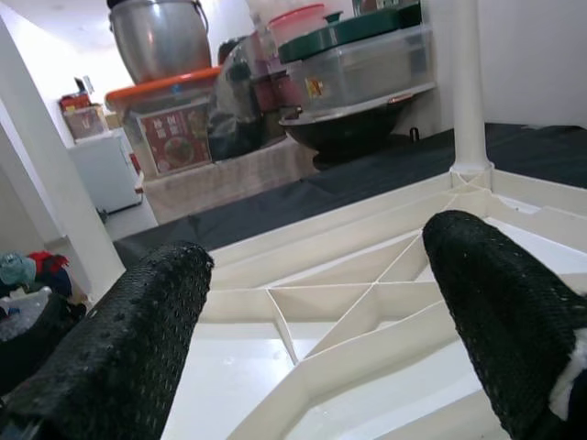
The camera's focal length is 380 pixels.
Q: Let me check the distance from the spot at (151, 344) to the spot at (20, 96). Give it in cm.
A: About 35.6 cm, straight-line.
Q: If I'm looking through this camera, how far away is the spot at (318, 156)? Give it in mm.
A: It's about 997 mm away.
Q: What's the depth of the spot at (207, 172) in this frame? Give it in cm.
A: Its depth is about 114.9 cm.
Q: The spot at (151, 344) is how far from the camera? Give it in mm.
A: Somewhere near 69 mm.
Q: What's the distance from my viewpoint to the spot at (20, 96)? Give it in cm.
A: 32.3 cm.
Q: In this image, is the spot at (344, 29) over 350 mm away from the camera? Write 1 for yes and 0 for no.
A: 1
